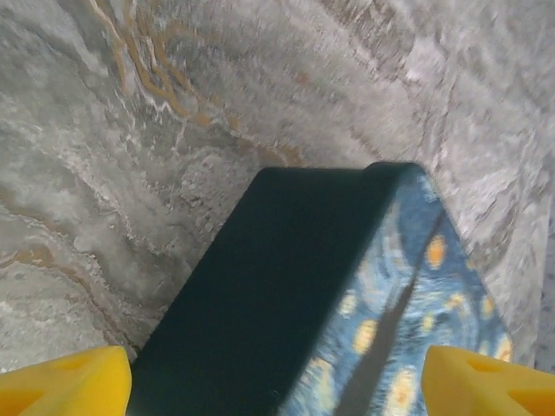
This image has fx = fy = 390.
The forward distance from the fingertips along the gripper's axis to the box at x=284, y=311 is 1.1 inches.
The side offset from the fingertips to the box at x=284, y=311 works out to 0.1 inches right.
